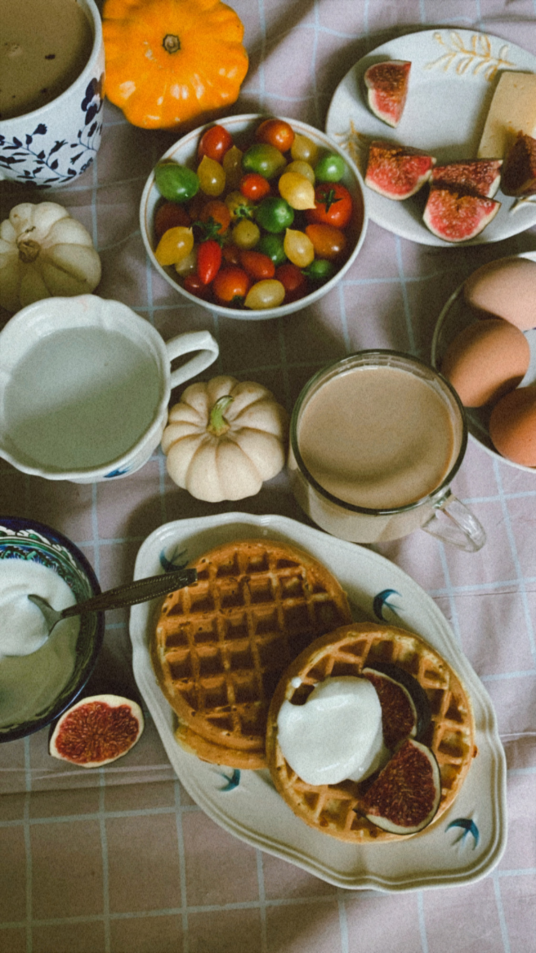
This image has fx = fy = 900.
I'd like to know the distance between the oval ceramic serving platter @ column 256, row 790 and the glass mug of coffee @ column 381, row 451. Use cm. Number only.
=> 21.5
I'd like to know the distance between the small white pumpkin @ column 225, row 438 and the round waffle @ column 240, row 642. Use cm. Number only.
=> 12.4
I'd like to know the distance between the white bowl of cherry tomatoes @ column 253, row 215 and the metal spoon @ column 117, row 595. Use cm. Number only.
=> 25.6
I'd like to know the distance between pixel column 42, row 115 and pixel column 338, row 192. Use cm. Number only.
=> 18.6
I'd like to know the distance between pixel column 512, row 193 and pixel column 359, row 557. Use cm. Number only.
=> 25.7
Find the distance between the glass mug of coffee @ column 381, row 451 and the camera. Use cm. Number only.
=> 51.6
